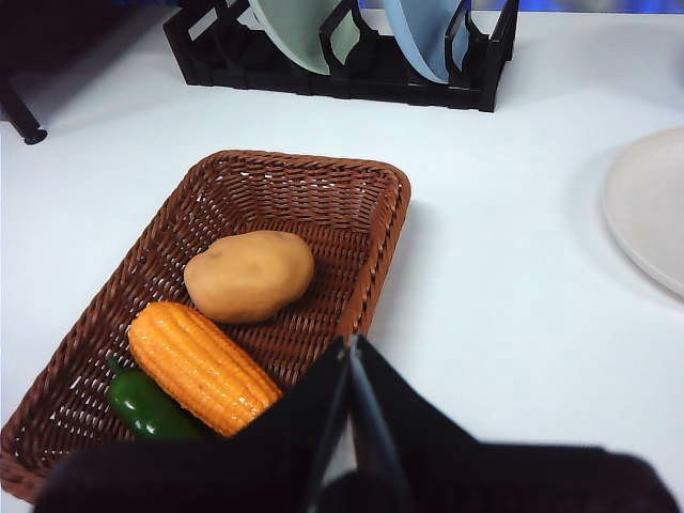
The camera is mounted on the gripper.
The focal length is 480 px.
The spot at pixel (x=307, y=377) — depth? Round it. Answer: 0.10 metres
For the tan potato at (x=248, y=275) and the spot at pixel (x=606, y=229), whose distance to the camera is larger? Answer: the spot at pixel (x=606, y=229)
Where along the depth axis is the spot at pixel (x=36, y=207), counting from the camera? Round it. Answer: 0.52 metres
Which one's further back, the spot at pixel (x=556, y=276) or the spot at pixel (x=58, y=64)? Answer: the spot at pixel (x=58, y=64)
Estimate the distance that separates the reddish-brown woven wicker basket at (x=376, y=229) and the spot at pixel (x=556, y=276). Round it. Answer: 0.15 metres
Say the depth of the reddish-brown woven wicker basket at (x=376, y=229). Round it. Answer: 0.37 metres
What's the depth of the spot at pixel (x=131, y=495) in this frame? Round it. Answer: 0.05 metres
Please tell me the depth of the spot at pixel (x=651, y=200) as seen from the camera. Round it. Answer: 0.41 metres
